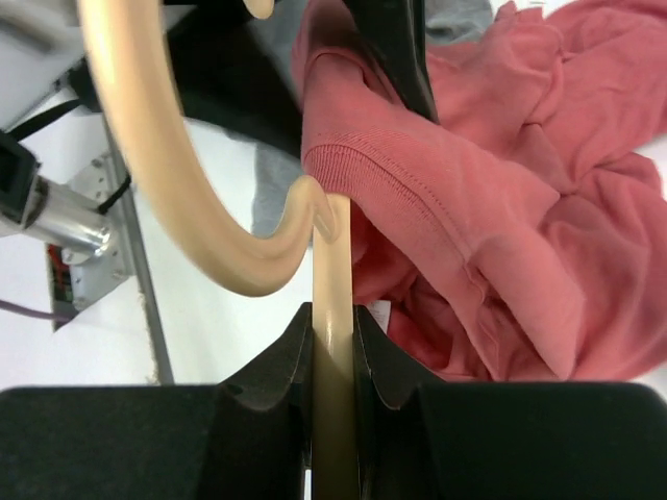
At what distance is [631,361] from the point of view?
23.6 cm

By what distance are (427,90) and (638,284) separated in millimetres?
176

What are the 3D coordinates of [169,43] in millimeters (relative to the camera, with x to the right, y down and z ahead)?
(-62, -76, 146)

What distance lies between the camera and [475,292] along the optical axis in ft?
0.64

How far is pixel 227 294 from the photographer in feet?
1.31

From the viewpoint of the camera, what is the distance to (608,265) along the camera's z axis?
0.24m

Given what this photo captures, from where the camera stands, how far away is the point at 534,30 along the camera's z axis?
260 millimetres

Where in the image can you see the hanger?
(334, 281)

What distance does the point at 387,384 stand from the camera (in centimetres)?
7.8

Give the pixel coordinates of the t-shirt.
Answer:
[500,208]

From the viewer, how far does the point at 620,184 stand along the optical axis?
10.24 inches

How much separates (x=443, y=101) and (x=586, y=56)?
0.410 ft

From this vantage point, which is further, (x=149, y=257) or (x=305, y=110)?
(x=149, y=257)

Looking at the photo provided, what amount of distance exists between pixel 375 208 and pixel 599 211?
19.2cm

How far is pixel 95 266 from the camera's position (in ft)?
1.56

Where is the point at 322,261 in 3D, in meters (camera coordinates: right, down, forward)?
(-0.006, 0.002, 0.123)

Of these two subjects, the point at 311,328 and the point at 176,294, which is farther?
the point at 176,294

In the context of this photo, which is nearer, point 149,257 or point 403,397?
point 403,397
